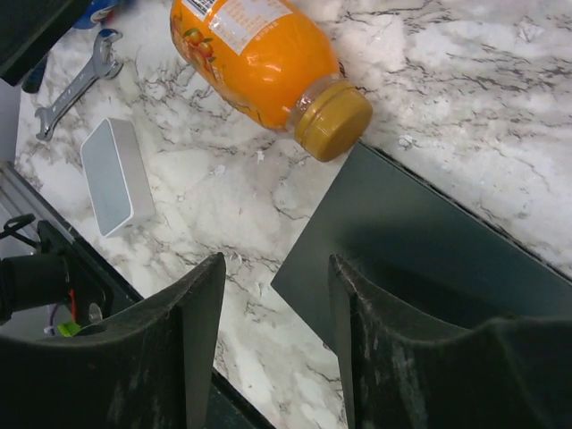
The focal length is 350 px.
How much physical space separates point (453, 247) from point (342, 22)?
142 mm

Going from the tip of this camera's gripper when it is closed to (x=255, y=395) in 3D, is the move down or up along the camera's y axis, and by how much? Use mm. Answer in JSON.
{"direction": "down", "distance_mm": 114}

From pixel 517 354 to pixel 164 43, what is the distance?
0.342m

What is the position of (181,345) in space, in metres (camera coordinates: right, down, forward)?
(-0.028, 0.033, 0.090)

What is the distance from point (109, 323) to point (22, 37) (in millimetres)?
114

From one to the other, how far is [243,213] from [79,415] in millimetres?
208

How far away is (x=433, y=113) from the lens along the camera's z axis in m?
0.176

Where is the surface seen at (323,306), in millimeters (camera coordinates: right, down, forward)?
(19, 49, 193)

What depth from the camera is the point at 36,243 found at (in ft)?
1.527

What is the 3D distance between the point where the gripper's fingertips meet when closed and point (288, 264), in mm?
55

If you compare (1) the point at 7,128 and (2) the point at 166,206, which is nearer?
(2) the point at 166,206

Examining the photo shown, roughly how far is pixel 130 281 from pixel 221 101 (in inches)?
8.28

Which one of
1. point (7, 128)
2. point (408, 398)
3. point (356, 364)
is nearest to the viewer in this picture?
point (408, 398)

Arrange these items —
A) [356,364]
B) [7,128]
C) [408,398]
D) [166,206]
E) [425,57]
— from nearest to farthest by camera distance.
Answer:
[408,398], [356,364], [425,57], [166,206], [7,128]

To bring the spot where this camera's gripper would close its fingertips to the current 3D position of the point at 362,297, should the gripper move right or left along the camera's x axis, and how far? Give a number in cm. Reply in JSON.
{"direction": "right", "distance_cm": 2.6}

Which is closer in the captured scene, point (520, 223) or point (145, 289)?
point (520, 223)

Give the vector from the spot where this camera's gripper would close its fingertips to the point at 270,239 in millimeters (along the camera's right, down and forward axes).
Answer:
(-7, -4, 95)

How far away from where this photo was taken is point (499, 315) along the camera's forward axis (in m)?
0.143

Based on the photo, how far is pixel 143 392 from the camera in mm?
67

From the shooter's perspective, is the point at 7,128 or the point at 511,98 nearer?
the point at 511,98

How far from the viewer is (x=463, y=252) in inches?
5.88

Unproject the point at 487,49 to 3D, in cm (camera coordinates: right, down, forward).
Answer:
(9.2, -7.8, 16.1)

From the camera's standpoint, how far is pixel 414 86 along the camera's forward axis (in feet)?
0.594

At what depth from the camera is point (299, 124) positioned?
0.174 meters

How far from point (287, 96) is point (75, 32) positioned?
368 millimetres

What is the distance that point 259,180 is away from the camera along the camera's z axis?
0.246 meters

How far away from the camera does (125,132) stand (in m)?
0.330
